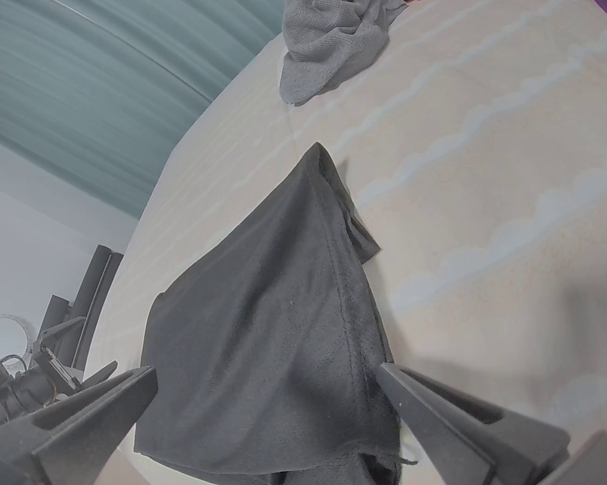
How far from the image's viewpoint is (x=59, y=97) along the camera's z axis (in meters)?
1.063

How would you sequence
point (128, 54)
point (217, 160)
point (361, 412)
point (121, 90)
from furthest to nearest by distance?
1. point (121, 90)
2. point (128, 54)
3. point (217, 160)
4. point (361, 412)

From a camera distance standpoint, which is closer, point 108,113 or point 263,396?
point 263,396

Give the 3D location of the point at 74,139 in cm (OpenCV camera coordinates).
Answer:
(-185.2, -90.4, 136.5)

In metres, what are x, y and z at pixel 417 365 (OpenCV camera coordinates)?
(0.055, 0.057, 0.104)

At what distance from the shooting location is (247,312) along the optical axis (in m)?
0.161

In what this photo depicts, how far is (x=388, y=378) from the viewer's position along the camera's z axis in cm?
8.5

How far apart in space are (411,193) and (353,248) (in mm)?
53

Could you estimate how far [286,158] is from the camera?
27.3 centimetres

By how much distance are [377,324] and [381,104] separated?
0.192 meters

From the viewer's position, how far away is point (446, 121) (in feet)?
0.498

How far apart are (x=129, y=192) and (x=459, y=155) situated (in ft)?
8.354

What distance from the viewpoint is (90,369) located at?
0.522 meters

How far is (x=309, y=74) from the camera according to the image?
0.284 meters

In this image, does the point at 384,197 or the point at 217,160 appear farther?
the point at 217,160

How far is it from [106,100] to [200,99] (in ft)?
2.380

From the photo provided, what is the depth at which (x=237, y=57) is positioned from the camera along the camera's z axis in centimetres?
119.1

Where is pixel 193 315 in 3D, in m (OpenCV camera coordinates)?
(-0.106, 0.072, 0.215)

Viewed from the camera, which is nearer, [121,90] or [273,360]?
[273,360]

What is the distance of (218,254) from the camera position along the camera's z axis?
234 mm

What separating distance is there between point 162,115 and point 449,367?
1.928 m

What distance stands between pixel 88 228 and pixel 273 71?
2.368 m

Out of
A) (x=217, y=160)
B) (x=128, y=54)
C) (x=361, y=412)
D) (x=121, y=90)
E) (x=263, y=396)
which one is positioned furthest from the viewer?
(x=121, y=90)
